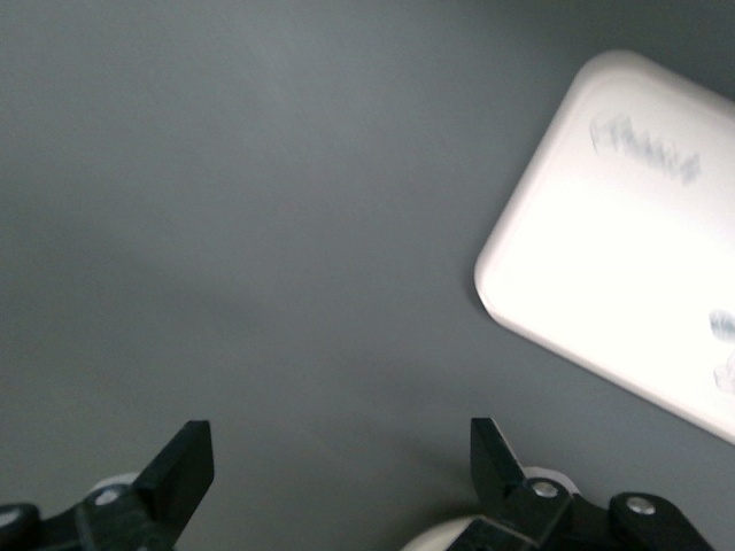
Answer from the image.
Point to the tray. Don't guess: give "not visible" if it isn't shown.
Answer:
(620,277)
